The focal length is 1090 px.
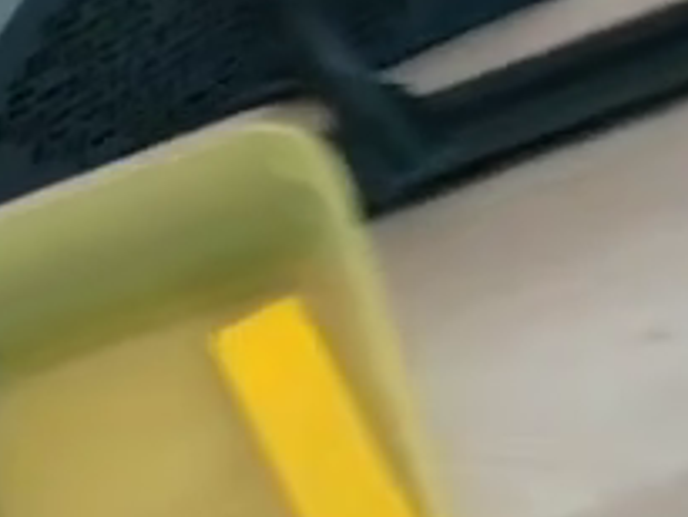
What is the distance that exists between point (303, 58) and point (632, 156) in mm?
92

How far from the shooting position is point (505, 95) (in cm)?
29.7

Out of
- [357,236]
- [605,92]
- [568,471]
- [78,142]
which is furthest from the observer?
[78,142]

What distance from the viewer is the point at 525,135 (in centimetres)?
29.5

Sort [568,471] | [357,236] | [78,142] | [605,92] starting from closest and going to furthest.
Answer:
1. [357,236]
2. [568,471]
3. [605,92]
4. [78,142]

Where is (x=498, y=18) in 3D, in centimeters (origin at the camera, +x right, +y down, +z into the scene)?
(4.5, -6.7, 31.6)

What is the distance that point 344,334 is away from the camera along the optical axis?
11.06 inches

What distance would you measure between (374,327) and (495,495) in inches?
2.13

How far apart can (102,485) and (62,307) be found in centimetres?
4.7

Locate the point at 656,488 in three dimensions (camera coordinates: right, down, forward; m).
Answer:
(0.079, 0.058, 0.264)

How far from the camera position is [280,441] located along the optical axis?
27.0 cm

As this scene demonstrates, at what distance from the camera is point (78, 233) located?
0.259 m

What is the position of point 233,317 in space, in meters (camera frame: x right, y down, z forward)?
(-0.029, 0.016, 0.295)

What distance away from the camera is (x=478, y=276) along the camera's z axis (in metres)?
0.295

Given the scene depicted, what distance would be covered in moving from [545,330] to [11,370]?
0.143 metres

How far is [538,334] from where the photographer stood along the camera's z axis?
0.285m

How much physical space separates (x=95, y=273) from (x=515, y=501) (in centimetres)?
11.8

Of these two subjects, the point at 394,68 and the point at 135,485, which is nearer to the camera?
the point at 135,485

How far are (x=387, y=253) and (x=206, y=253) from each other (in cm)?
5.2

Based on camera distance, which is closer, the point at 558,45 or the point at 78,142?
the point at 558,45

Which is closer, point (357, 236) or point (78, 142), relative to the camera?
point (357, 236)

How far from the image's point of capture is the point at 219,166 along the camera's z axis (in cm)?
24.9

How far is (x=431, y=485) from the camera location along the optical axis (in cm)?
26.4
